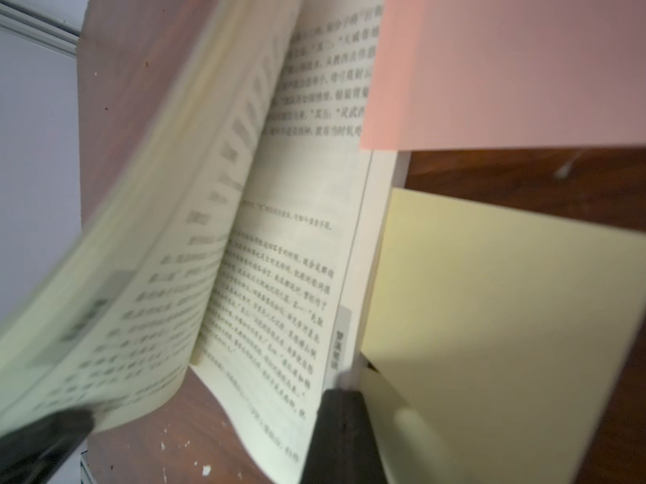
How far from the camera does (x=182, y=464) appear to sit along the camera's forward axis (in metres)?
0.200

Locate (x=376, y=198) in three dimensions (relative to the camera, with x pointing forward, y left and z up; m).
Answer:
(0.089, -0.018, 0.013)

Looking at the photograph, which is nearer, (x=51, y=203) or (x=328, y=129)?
(x=328, y=129)

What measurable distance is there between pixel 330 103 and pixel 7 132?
2.296 ft

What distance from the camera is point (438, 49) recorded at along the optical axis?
7.4 cm

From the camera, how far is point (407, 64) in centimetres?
8.0

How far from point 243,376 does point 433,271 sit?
116 mm

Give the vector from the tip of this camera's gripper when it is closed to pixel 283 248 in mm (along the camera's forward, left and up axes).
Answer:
(23, 19, 49)

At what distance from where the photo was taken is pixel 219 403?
16.6 cm

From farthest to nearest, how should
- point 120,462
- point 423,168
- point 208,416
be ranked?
point 120,462 → point 208,416 → point 423,168

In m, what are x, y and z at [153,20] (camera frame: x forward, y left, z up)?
(0.257, 0.158, 0.193)

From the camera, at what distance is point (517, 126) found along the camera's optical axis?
0.213 feet

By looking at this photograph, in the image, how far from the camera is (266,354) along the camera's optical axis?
0.432ft

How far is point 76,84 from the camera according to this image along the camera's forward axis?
566mm

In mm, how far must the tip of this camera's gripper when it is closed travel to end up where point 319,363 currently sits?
16

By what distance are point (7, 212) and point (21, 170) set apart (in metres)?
0.075

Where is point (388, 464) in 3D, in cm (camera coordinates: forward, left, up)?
(8.7, -2.1, -6.7)

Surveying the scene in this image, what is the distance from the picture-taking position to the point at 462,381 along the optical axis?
0.075 m

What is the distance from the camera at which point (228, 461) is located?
0.519 ft

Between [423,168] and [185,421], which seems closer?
[423,168]

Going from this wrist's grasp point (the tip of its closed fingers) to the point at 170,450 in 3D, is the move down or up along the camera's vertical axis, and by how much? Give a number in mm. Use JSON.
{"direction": "down", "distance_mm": 102}

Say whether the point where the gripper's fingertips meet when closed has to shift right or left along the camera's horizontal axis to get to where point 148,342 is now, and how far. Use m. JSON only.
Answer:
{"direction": "left", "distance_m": 0.069}

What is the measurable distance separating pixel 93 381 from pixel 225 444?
0.317ft

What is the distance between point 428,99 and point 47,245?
694 mm

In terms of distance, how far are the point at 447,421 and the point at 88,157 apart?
65.6cm

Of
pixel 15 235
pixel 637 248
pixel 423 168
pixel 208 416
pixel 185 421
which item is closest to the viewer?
pixel 637 248

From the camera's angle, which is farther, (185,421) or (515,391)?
(185,421)
